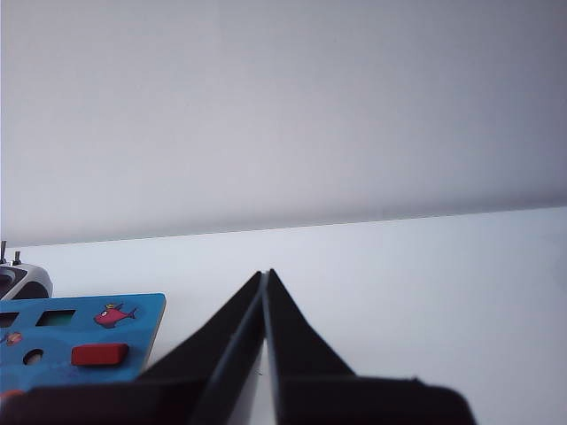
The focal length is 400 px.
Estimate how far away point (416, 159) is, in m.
0.574
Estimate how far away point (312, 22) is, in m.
0.513
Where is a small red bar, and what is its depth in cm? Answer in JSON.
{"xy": [101, 353], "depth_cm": 26.4}
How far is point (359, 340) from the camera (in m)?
0.361
